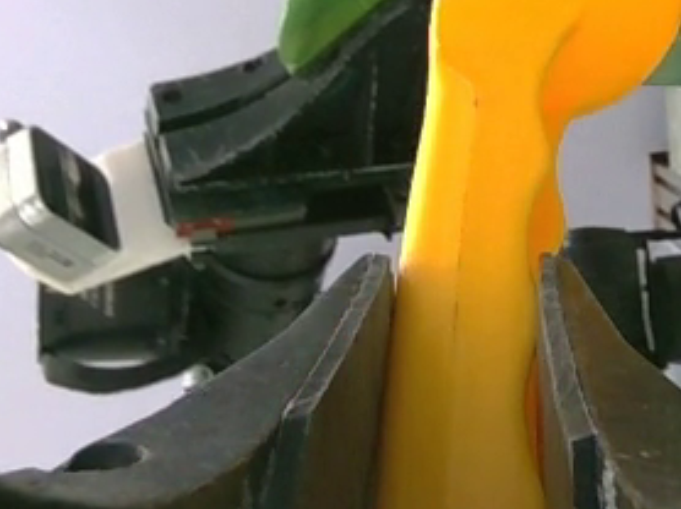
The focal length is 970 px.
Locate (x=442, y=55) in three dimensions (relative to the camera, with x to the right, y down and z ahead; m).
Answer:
(0.018, -0.035, 0.164)

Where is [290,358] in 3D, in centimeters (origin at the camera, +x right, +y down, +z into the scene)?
(-0.5, 1.0, 9.9)

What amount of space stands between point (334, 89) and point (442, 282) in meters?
0.23

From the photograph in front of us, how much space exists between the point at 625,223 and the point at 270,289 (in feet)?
1.77

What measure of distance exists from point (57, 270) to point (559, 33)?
25.1 cm

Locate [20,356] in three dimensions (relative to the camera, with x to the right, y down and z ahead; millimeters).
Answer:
(-278, 86, 925)

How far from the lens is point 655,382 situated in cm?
8.8

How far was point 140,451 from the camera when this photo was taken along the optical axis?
7.4cm

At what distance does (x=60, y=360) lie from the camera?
1.425 ft

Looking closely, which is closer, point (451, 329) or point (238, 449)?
point (238, 449)

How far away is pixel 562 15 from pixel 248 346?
310 mm

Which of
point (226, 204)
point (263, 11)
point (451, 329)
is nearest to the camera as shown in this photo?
point (451, 329)

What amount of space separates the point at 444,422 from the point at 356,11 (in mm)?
238

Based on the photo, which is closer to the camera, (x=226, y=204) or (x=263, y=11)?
(x=226, y=204)

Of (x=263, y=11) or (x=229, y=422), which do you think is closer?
(x=229, y=422)

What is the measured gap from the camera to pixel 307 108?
1.165 ft

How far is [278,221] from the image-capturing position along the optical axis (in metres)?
0.38

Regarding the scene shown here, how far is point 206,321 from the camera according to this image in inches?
17.73

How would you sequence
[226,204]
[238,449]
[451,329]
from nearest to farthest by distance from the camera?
[238,449] < [451,329] < [226,204]

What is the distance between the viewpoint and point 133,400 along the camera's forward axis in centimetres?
92.1

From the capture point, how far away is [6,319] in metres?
0.92

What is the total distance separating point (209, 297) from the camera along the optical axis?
440mm

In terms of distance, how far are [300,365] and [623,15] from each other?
110mm
